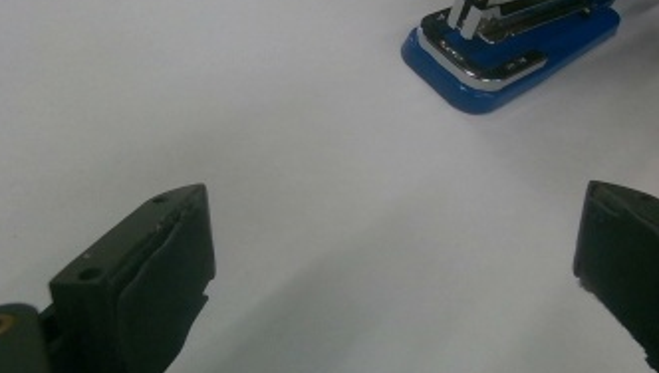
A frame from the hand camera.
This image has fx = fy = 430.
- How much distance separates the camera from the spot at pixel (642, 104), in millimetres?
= 212
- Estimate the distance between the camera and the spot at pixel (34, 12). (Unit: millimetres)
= 206
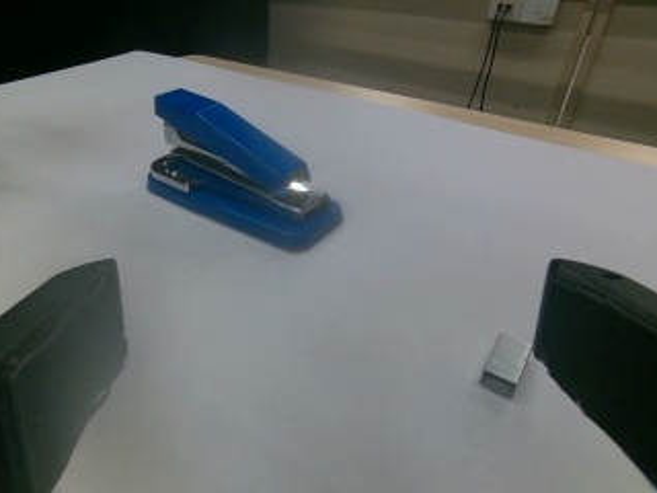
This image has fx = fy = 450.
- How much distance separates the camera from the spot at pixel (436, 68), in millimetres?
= 1448
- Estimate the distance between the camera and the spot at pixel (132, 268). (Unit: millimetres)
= 228
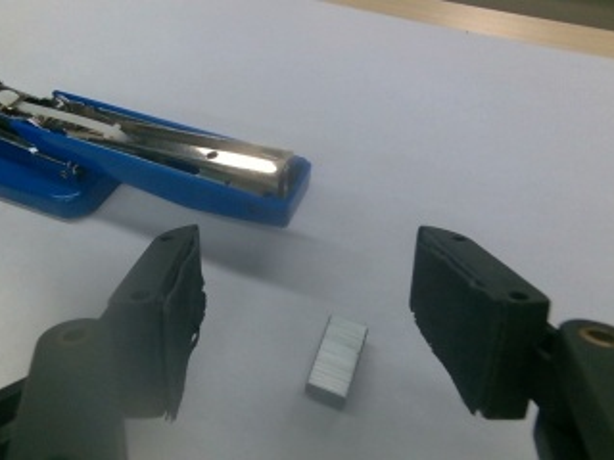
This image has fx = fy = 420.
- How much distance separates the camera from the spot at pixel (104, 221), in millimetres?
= 162
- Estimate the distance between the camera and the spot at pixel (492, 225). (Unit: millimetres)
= 178
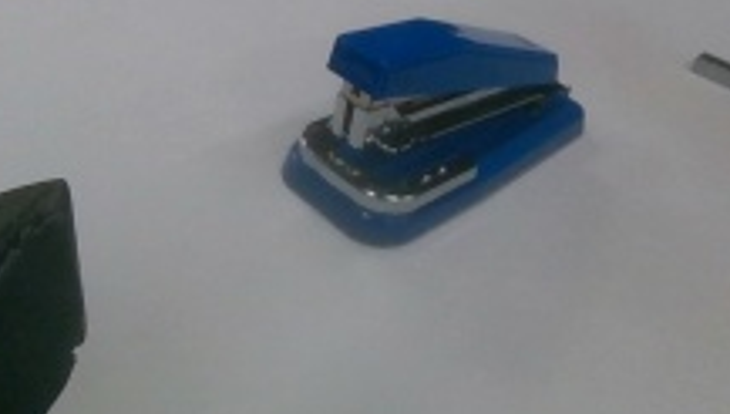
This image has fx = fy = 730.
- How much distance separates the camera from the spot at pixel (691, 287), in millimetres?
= 252
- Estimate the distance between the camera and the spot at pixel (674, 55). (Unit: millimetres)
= 401
